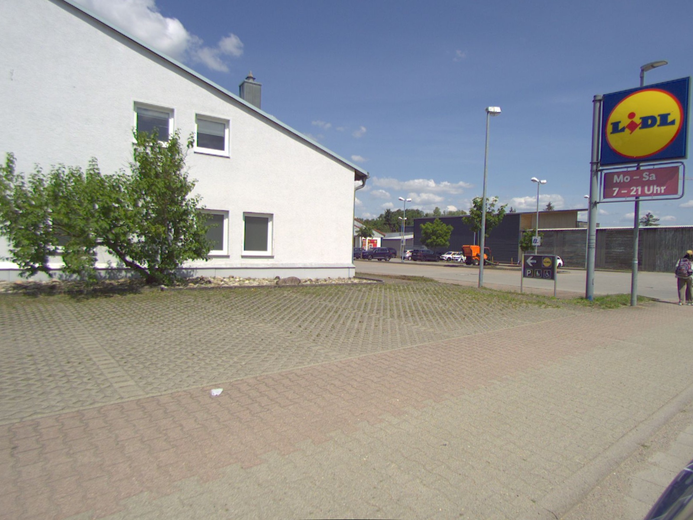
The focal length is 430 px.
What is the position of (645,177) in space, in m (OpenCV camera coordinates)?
(7.93, -2.12, 11.30)

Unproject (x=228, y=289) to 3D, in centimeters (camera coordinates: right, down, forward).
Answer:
(-296, 71, 1088)

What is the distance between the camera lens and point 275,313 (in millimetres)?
7996

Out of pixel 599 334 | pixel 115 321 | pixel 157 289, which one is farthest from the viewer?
pixel 157 289

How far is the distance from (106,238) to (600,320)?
10.3 m

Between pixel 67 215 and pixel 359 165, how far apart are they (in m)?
9.57

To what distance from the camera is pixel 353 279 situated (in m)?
14.6

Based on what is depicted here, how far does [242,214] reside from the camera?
544 inches

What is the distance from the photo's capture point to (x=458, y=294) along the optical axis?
460 inches

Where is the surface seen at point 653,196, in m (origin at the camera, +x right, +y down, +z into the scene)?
(8.02, -1.60, 11.12)

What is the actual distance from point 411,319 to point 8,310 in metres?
6.87

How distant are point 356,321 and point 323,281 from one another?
21.4 ft

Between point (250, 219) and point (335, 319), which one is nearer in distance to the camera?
point (335, 319)

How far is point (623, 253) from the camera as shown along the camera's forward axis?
5164 centimetres

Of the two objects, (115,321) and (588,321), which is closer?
(115,321)

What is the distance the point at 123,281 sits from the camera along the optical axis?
10.8 metres

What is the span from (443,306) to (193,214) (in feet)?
25.4

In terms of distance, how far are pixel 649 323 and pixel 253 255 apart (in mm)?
10698

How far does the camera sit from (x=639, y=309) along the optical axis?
10712 millimetres

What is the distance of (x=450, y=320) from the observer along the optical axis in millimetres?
8042

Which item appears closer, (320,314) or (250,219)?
(320,314)

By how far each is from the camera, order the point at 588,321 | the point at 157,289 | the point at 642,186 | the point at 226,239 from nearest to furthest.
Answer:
1. the point at 588,321
2. the point at 157,289
3. the point at 642,186
4. the point at 226,239

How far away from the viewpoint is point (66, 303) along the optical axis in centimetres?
809
